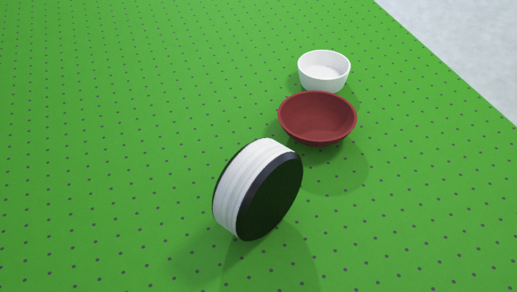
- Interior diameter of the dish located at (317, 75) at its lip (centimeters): 6.0 centimeters
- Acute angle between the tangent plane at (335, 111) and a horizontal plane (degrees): 53 deg
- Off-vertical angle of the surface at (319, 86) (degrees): 11 deg
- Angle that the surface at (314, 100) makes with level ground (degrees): 60 deg
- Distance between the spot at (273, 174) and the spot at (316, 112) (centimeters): 17.9 centimeters
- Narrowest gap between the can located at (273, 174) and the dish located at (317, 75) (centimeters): 15.0 centimeters
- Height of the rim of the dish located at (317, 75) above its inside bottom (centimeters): 1.9 centimeters
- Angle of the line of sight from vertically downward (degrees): 46 deg
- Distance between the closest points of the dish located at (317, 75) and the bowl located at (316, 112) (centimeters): 2.3 centimeters
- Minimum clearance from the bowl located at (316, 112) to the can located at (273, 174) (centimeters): 4.7 centimeters
